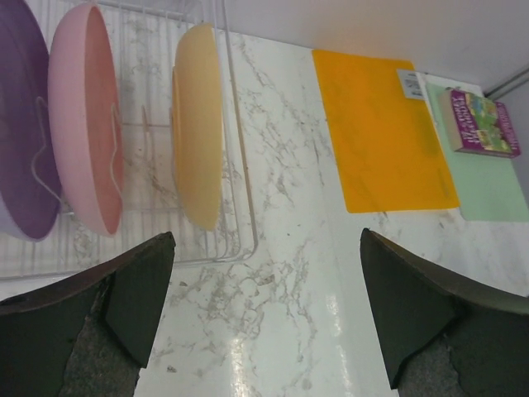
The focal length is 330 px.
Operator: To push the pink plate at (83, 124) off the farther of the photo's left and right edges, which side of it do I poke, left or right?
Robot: left
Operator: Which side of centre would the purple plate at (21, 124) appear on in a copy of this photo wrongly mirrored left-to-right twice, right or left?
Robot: left
